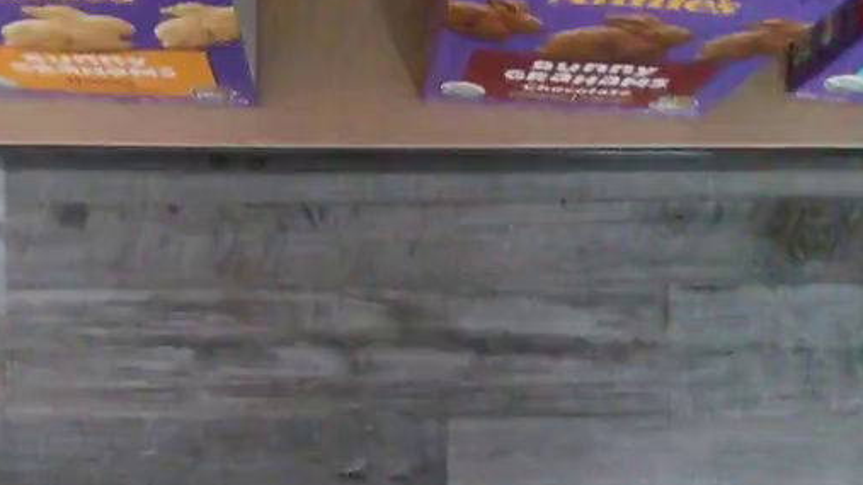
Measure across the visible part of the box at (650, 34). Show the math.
True size ~ 14.0 cm
Edges: (436, 34), (804, 34)
Size in pixels = 804 - 436 = 368 px
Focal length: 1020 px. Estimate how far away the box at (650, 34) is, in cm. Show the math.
Depth = focal length * true size / size in pixels = 1020 * 14.0 / 368 = 38.8 cm
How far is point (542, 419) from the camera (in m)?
0.578
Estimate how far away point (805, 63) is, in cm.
49.5
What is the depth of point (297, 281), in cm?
58.0
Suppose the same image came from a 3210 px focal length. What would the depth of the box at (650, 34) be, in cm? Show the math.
Depth = focal length * true size / size in pixels = 3210 * 14.0 / 368 = 122.1 cm
